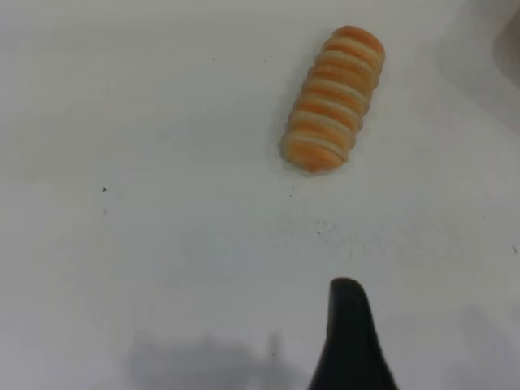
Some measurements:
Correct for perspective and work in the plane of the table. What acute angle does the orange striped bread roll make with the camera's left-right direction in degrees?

67 degrees.

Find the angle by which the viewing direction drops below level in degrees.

72 degrees.

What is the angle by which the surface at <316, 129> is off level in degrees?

13 degrees.

